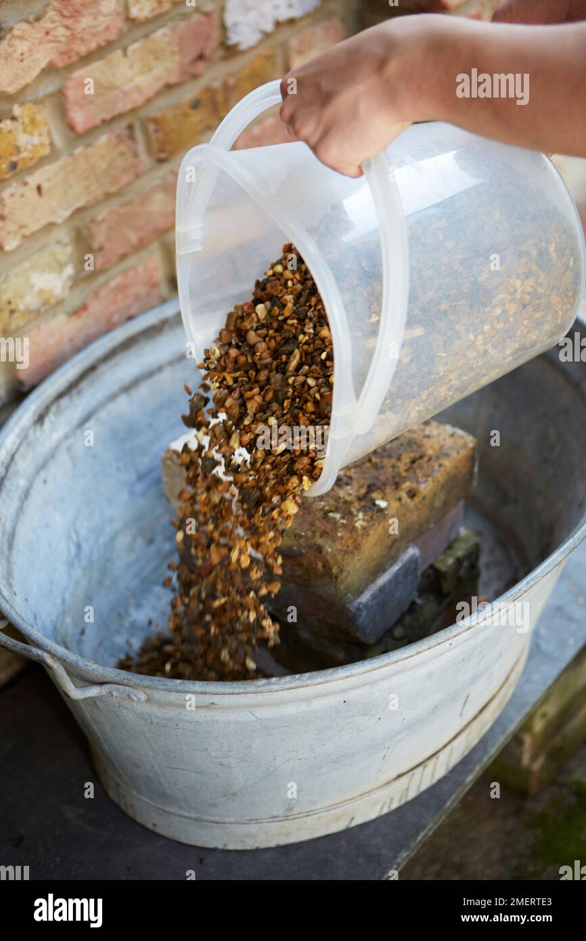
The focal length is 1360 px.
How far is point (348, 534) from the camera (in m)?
1.281
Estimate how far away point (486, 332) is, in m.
1.182
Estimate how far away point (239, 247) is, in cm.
130.1
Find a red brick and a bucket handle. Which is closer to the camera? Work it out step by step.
Red brick: at (139, 72), depth ≈ 143.0 cm
Bucket handle: at (388, 248), depth ≈ 107.1 cm
Depths: 107.1 < 143.0
Closer to the camera: bucket handle
